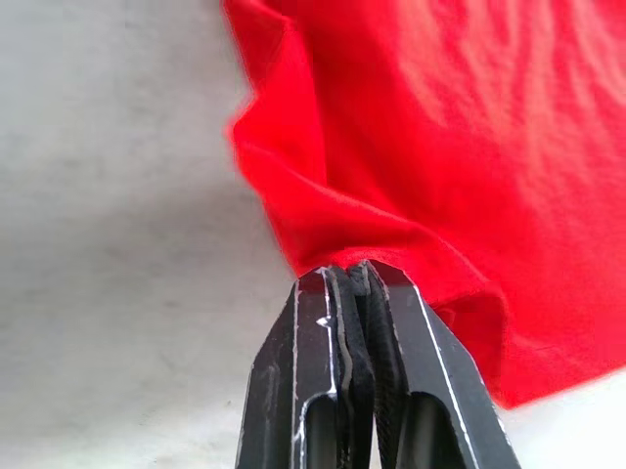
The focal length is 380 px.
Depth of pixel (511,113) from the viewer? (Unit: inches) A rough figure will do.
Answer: About 8in
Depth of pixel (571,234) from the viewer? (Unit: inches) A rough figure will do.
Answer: About 8in
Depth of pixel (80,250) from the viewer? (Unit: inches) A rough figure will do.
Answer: About 5in
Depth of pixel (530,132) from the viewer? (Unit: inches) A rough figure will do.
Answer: About 8in
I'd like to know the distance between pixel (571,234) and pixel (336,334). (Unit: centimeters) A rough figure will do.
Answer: About 18cm
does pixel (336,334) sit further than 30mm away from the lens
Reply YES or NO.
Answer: YES
